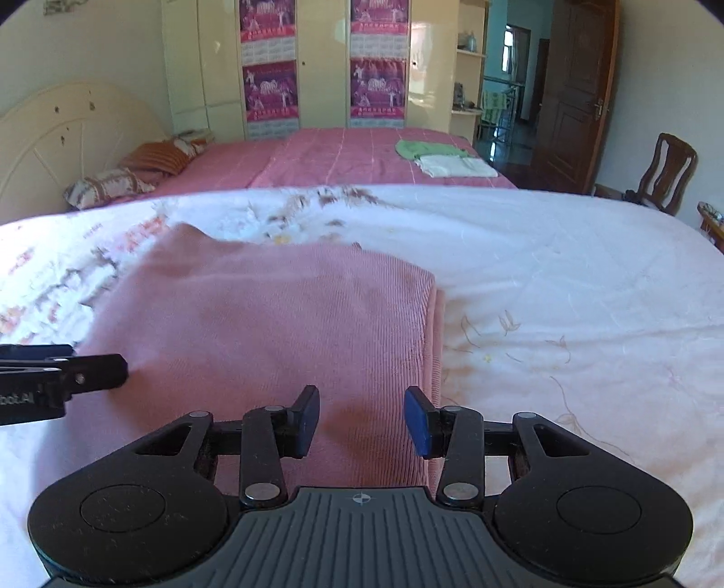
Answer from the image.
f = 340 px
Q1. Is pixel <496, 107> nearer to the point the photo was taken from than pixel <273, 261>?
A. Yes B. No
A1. B. No

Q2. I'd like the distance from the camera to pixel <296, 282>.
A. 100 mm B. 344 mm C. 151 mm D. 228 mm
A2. D. 228 mm

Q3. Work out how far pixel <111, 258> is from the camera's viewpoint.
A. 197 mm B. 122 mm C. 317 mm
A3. C. 317 mm

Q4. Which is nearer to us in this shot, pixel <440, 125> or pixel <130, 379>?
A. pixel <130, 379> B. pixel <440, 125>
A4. A. pixel <130, 379>

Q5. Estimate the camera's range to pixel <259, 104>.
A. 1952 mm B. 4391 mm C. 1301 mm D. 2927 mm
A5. A. 1952 mm

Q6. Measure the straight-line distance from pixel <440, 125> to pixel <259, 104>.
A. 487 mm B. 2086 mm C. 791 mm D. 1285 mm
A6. D. 1285 mm

